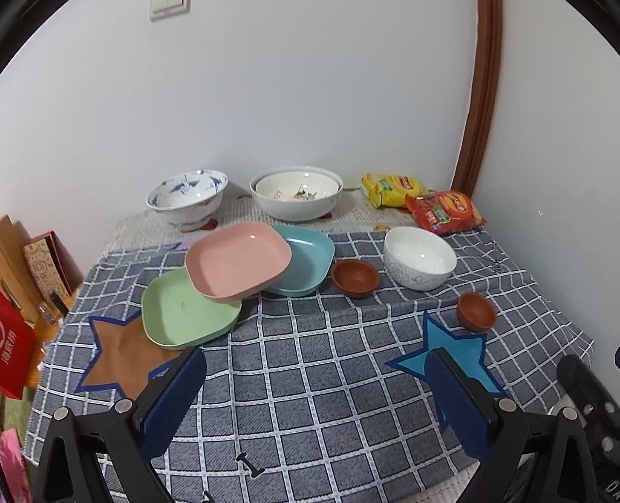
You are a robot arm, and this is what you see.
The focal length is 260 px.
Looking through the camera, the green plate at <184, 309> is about 346 mm away.
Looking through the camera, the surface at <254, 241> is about 399 mm away.
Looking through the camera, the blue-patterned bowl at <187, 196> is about 563 mm away.
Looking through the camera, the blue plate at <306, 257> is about 439 mm away.
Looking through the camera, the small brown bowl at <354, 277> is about 400 mm away.
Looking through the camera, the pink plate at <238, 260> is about 381 mm away.
